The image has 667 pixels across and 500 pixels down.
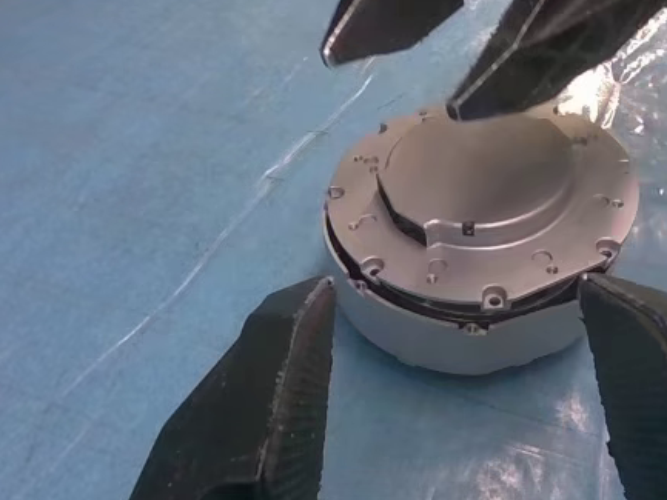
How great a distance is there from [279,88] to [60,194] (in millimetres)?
110

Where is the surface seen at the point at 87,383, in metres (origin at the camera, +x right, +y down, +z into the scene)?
(-0.074, 0.041, 0.192)

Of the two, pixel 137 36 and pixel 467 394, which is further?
pixel 137 36

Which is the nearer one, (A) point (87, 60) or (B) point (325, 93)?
(B) point (325, 93)

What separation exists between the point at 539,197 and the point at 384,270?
0.047m

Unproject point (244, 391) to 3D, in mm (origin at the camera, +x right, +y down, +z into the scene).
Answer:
(-10, 17, 72)

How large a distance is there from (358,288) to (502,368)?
48 millimetres

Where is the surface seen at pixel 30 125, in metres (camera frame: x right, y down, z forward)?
(-0.140, -0.058, 0.291)

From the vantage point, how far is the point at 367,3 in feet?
0.499

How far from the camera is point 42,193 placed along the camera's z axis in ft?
0.840

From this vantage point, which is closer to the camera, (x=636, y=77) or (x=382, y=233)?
(x=382, y=233)

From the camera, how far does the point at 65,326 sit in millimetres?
208

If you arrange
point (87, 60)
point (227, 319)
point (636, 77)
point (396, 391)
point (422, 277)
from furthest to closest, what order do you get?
point (87, 60)
point (636, 77)
point (227, 319)
point (396, 391)
point (422, 277)

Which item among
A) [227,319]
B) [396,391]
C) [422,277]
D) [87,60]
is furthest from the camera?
[87,60]

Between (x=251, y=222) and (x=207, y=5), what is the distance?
0.625 ft

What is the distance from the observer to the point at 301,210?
9.37 inches

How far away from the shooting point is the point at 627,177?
169mm

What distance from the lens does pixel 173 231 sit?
234 mm

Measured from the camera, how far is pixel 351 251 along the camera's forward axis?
0.169 m

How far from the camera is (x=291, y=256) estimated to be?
0.727 feet

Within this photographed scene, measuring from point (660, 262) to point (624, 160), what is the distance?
0.052 metres

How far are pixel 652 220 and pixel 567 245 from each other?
8.6cm

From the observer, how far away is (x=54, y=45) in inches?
13.46
